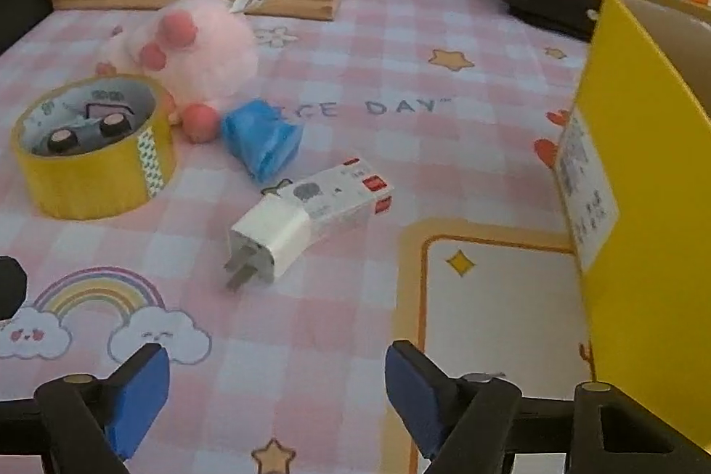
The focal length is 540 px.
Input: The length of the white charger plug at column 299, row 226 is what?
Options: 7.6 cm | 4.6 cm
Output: 4.6 cm
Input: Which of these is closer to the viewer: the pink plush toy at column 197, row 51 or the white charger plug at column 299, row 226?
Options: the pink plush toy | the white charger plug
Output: the white charger plug
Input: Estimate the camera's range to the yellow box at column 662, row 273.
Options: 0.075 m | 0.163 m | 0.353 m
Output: 0.163 m
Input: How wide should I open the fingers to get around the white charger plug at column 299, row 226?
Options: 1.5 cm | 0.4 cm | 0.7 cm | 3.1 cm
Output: 3.1 cm
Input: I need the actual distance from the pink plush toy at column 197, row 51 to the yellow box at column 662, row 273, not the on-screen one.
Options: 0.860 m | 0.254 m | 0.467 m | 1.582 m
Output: 0.254 m
